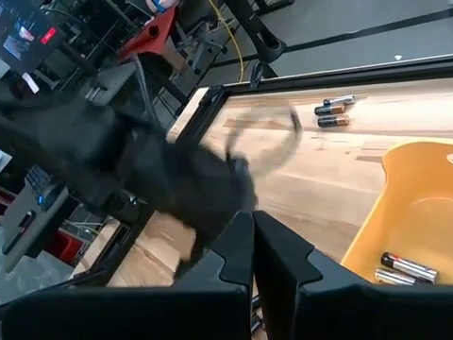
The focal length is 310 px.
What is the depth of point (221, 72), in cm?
307.4
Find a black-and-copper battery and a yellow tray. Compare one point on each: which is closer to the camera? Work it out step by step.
Black-and-copper battery: at (327, 121), depth: about 48.7 cm
Yellow tray: at (419, 227), depth: about 31.8 cm
Compare the depths: 31.8 < 48.7
Closer to the camera: yellow tray
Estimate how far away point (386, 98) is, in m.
0.447
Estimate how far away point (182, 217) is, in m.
0.344
